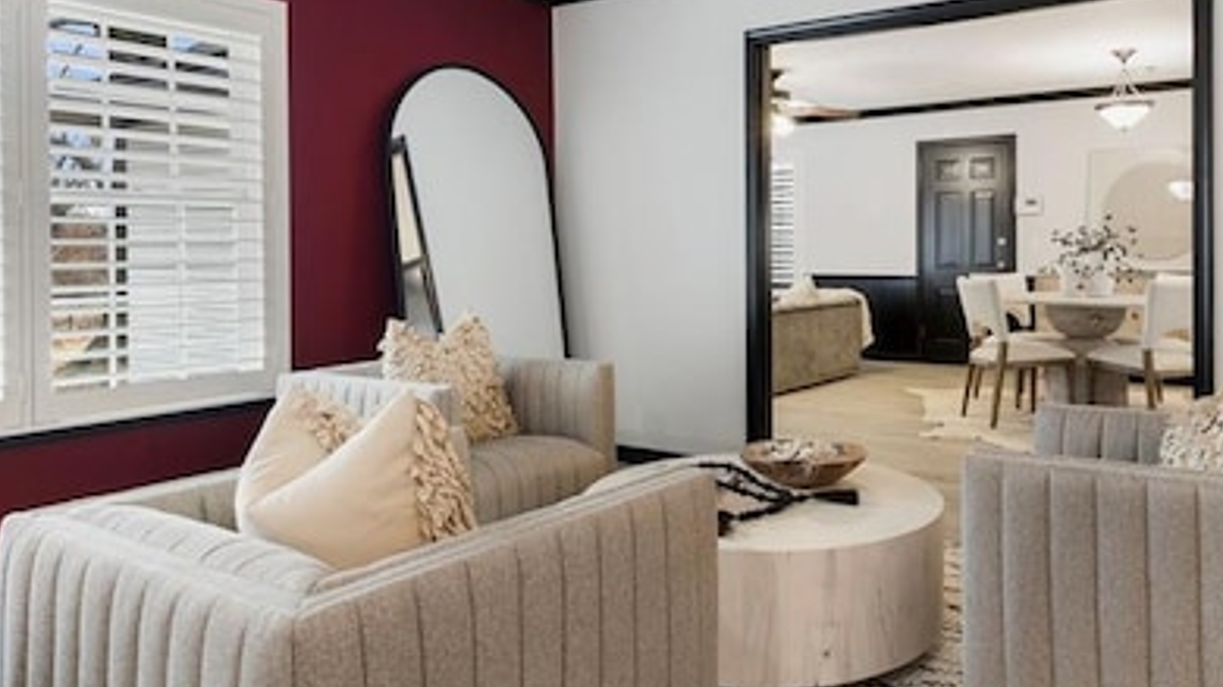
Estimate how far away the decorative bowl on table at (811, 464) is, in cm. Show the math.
Endpoints: (740, 455), (866, 455)
Real size ≈ 36.4 cm
Size in the image = 866 - 740 = 126 px
Focal length ≈ 950 px
Distance from the camera = focal length × real size / size in the image = 950 × 36.4 / 126 = 274.4 cm
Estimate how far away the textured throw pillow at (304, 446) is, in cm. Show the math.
Endpoints: (234, 508), (356, 414)
Real size ≈ 26.5 cm
Size in the image = √((356 - 234)² + (508 - 414)²) = 154 px
Distance from the camera = focal length × real size / size in the image = 950 × 26.5 / 154 = 163.5 cm
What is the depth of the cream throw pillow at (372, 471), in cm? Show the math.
Endpoints: (260, 538), (456, 427)
Real size ≈ 34.4 cm
Size in the image = √((456 - 260)² + (538 - 427)²) = 225 px
Distance from the camera = focal length × real size / size in the image = 950 × 34.4 / 225 = 145.2 cm
